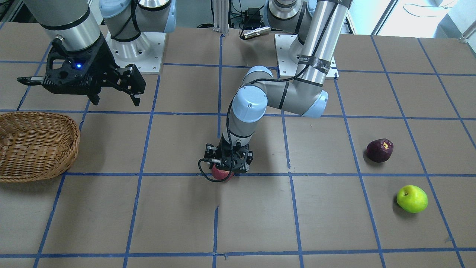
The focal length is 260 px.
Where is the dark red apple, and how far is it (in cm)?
(378, 150), 85.0 cm
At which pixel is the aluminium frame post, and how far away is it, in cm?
(220, 8), 109.0 cm
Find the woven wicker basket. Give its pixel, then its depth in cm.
(34, 146), 85.4 cm
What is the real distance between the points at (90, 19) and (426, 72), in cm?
128.0
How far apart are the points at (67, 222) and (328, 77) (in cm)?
105.8
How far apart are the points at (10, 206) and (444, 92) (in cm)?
162.1
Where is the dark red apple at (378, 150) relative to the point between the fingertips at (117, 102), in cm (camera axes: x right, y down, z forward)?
72.9, 12.4, 27.2
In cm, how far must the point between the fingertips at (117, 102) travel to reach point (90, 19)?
20.6
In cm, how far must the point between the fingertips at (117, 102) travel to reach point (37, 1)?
25.6
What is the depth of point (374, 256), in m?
0.751
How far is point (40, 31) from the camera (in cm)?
115.1
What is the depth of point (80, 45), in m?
0.409
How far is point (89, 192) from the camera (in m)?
0.801
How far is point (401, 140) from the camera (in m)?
0.949
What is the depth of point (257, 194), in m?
0.826
